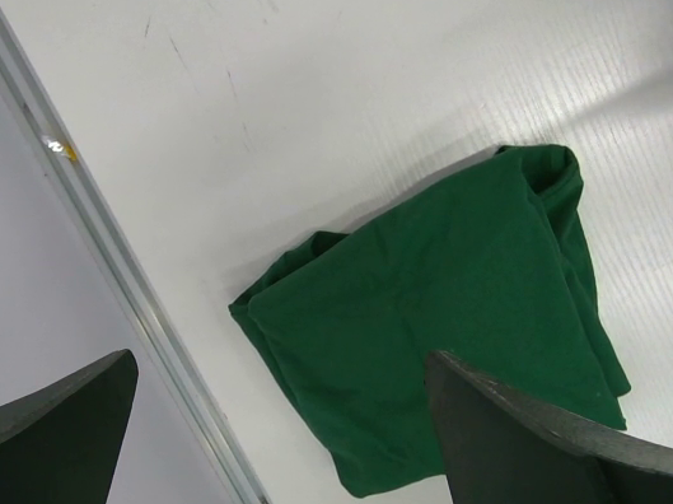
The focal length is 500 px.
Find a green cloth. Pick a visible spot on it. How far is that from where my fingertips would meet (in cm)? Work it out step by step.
Where the fingertips would meet: at (276, 362), depth ≈ 14.9 cm
Green cloth: at (476, 270), depth ≈ 32.6 cm
Ahead = object depth - fingertip depth = 32.6 - 14.9 = 17.7 cm
Right of the fingertips ≈ 12.9 cm
Down from the fingertips ≈ -3.9 cm
Total distance = sqrt(ahead^2 + right^2 + down^2) = sqrt(17.7^2 + 12.9^2 + (-3.9)^2) = 22.2 cm
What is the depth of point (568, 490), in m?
0.075
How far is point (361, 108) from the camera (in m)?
0.348
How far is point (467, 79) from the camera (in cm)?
32.6
